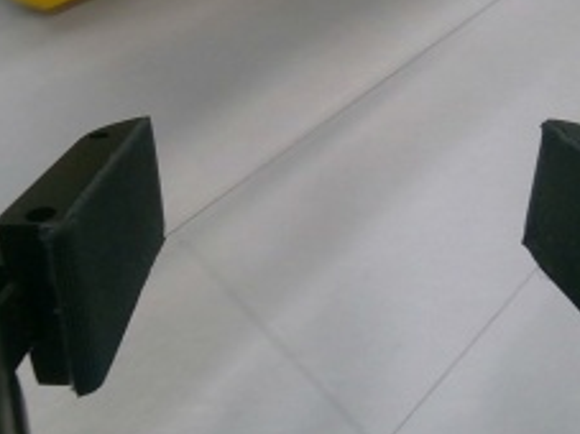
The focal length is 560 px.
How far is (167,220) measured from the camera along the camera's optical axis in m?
0.183

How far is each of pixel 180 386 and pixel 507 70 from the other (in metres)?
0.184

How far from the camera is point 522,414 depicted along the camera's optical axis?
162 millimetres

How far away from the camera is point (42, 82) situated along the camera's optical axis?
0.691 ft

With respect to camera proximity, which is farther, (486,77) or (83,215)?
(486,77)

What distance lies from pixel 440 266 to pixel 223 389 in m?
0.080

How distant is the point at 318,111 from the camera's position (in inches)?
8.41

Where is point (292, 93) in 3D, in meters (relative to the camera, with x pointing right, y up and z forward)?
(0.001, 0.049, 0.217)

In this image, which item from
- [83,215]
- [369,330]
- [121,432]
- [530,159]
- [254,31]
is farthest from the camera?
[254,31]

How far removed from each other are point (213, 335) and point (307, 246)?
4.2cm

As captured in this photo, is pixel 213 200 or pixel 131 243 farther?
pixel 213 200

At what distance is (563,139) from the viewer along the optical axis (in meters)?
0.098

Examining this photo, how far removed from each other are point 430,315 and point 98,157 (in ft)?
0.391

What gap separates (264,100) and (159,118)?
40 mm

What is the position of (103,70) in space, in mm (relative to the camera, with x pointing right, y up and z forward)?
(-72, 57, 216)

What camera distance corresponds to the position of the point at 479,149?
0.691 ft

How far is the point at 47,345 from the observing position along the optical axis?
83 mm

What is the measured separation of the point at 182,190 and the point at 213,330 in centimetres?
5.1

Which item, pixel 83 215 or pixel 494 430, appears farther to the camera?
pixel 494 430

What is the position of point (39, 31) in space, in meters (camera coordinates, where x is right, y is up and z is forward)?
(-0.101, 0.075, 0.225)

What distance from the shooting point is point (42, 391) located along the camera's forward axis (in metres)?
0.154

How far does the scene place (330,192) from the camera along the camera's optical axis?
0.195 meters

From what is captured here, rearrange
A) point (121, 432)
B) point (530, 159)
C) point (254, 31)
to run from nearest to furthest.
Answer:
1. point (121, 432)
2. point (530, 159)
3. point (254, 31)
